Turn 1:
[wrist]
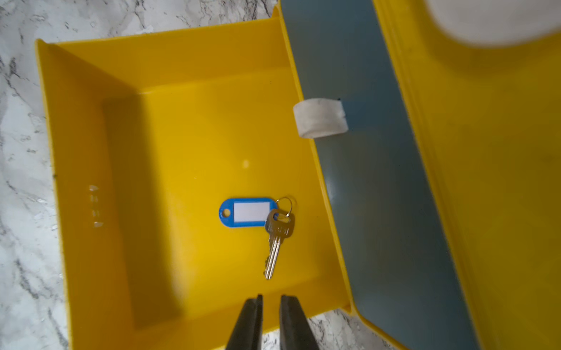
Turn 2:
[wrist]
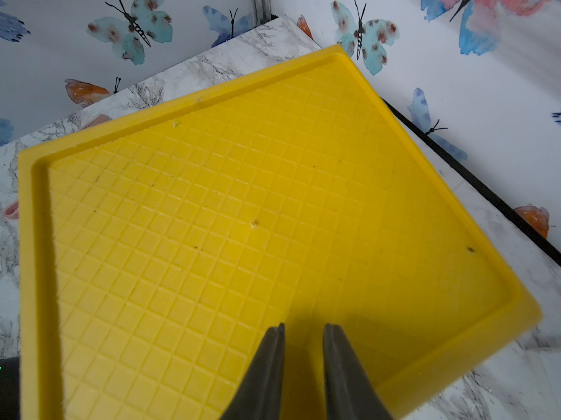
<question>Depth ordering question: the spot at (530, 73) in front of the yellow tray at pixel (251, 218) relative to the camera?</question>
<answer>no</answer>
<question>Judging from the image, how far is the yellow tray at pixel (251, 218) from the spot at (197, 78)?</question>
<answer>44.3 cm</answer>
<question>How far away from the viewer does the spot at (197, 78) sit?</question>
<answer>46.9 cm</answer>
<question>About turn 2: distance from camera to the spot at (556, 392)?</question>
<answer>24.4 cm</answer>
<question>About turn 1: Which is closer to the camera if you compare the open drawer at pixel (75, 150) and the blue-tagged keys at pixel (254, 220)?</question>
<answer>the open drawer</answer>
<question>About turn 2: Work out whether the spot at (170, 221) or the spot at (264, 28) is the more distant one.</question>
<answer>the spot at (264, 28)</answer>
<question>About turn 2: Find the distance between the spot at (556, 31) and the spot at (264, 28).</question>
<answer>48.2 cm</answer>
